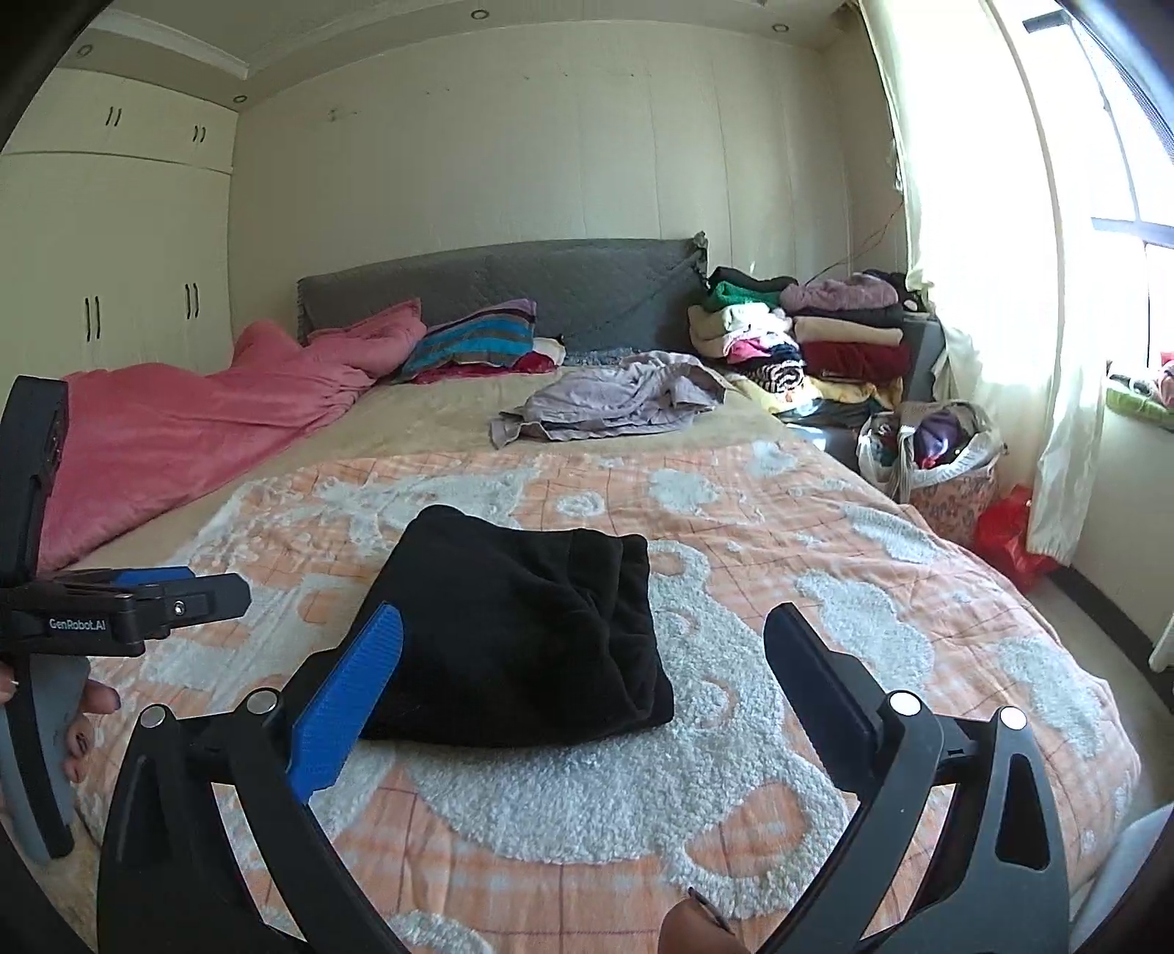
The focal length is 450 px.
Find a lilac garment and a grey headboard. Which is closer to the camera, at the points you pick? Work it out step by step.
Lilac garment: pixel (654, 392), depth ≈ 94.2 cm
Grey headboard: pixel (601, 293), depth ≈ 200.6 cm
Compare the depths: 94.2 < 200.6
Closer: lilac garment
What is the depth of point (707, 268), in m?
2.139
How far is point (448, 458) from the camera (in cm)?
73.7
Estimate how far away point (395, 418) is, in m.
1.129
